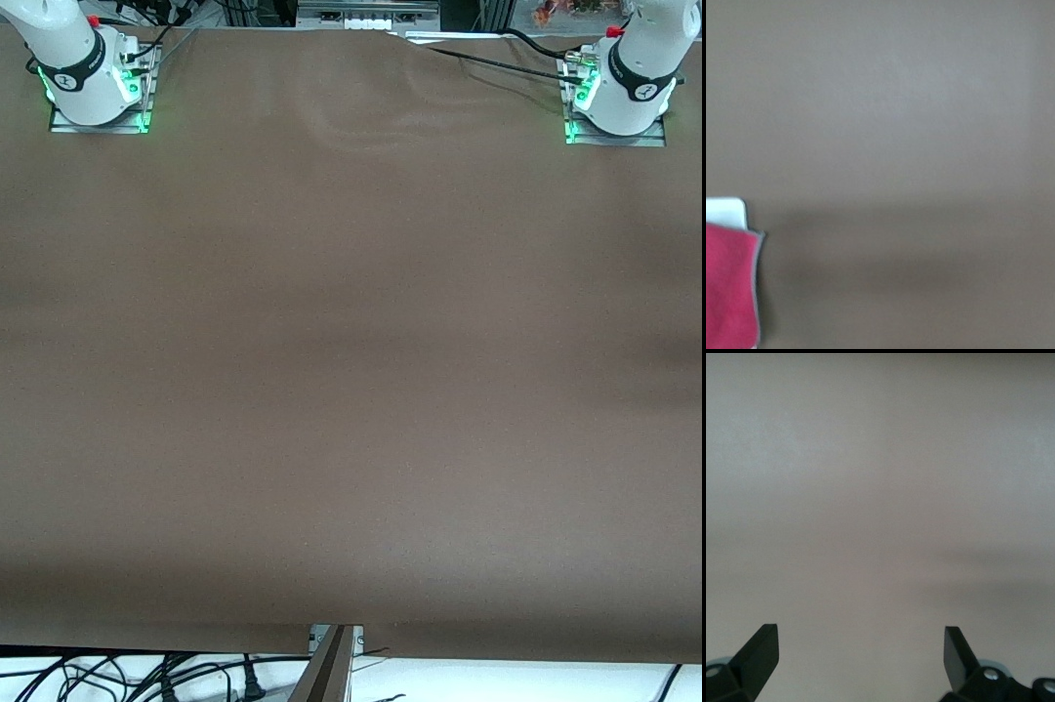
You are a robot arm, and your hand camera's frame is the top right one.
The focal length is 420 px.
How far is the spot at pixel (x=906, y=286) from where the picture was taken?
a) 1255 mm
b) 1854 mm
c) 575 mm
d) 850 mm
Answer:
c
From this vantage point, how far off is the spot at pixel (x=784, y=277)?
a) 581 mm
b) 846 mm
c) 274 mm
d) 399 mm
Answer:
a
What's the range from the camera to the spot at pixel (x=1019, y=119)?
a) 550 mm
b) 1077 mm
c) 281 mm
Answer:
a
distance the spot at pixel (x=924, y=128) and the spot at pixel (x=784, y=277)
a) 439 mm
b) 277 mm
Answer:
b
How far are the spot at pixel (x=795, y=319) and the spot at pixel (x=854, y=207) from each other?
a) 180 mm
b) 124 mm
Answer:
a
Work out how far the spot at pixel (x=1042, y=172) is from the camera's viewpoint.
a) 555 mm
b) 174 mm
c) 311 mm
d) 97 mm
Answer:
a
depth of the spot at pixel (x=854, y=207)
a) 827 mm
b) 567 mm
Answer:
b
